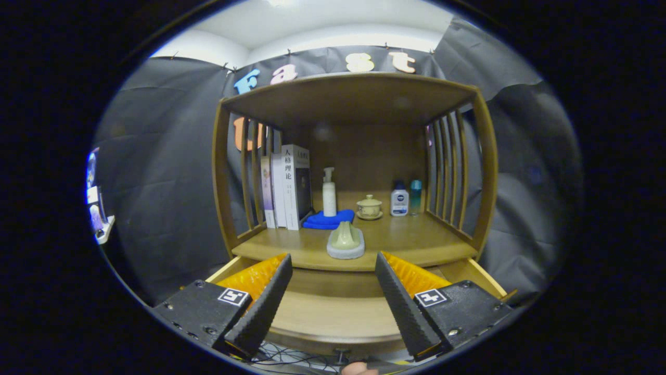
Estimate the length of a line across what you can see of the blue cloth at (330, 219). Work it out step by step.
Real size ≈ 14.5 cm
Edges: (304, 222), (353, 218)
Size in pixels = √((353 − 304)² + (222 − 218)²) = 49 px
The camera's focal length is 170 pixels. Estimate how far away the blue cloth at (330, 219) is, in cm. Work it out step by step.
Distance from the camera = focal length × real size ÷ size in pixels = 170 × 14.5 ÷ 49 = 50.3 cm
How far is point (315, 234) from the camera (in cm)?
42.2
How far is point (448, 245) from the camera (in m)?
0.286
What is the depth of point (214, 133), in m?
0.268
